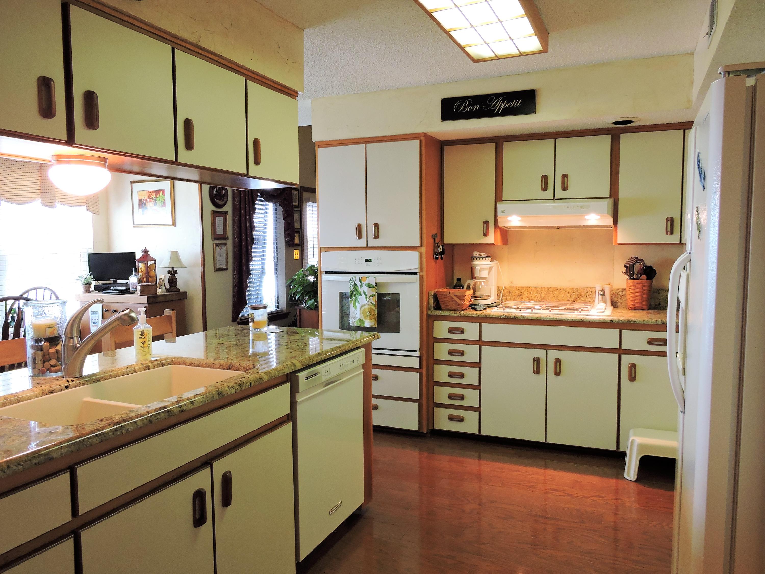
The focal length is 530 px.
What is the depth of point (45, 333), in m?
1.831
